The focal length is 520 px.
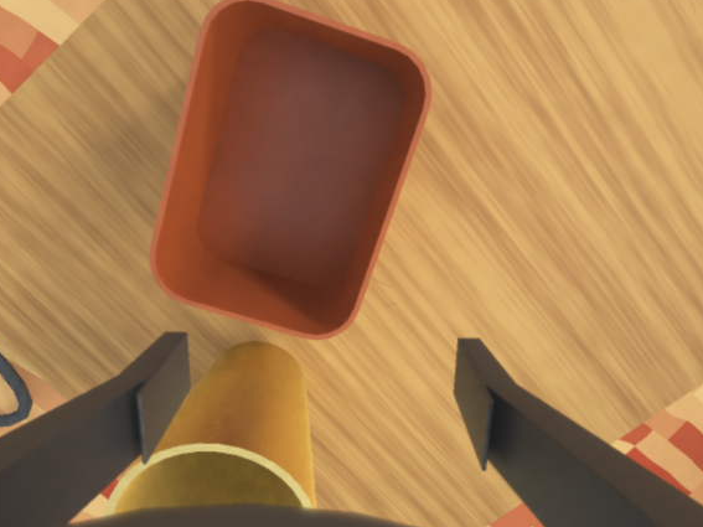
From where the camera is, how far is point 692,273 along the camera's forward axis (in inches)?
10.77

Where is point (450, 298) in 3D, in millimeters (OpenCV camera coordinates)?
(52, 18, 275)

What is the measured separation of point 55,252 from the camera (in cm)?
26.4

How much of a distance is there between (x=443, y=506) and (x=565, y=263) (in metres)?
0.160

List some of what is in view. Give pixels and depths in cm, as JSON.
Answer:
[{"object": "bin", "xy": [285, 166], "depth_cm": 25.1}, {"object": "cup", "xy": [234, 420], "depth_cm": 19.2}]

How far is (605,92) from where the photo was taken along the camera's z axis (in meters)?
0.247

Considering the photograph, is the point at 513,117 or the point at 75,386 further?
the point at 75,386

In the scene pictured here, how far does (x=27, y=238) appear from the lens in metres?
0.261

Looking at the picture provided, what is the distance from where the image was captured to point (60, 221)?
0.259 metres

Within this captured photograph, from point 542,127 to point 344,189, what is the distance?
9.9 centimetres

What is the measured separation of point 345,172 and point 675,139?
160 mm

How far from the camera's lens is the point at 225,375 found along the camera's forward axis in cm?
23.5

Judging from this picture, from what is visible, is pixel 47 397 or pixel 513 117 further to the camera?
pixel 47 397

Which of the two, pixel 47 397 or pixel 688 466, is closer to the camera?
pixel 47 397

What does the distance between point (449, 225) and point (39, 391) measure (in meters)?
0.238

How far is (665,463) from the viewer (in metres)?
0.307

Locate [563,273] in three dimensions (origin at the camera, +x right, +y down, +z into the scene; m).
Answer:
(0.110, 0.005, 0.272)

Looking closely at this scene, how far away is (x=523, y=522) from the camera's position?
0.317m
